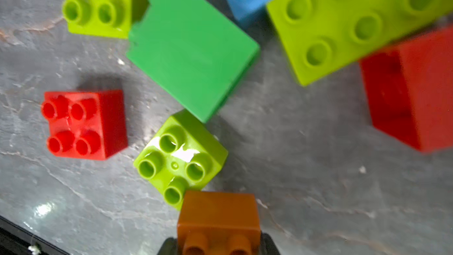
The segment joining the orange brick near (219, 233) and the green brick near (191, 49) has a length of 2.5in.
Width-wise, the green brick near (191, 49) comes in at 1.6in.
